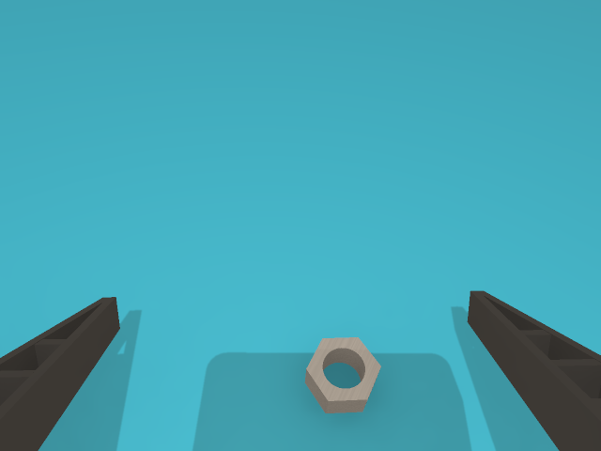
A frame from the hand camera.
> What's the z-distance of the nut seen at <345, 355> from the camera? (in millimeters)
121
> What's the z-distance of pixel <314, 291> from the camera? (in millimeters)
139
> What's the z-distance of pixel <172, 32> from the camera? (in millimeters)
238
> What's the z-distance of pixel <471, 113> from the camera? (in millimeters)
201
> What's the z-distance of pixel <273, 340> from the camera? (in millimeters)
128
> What's the z-distance of pixel <405, 3> from the camera? (in millimeters)
269
> how far away is the nut seen at <345, 355> from pixel <471, 113>
(in millimeters)
130
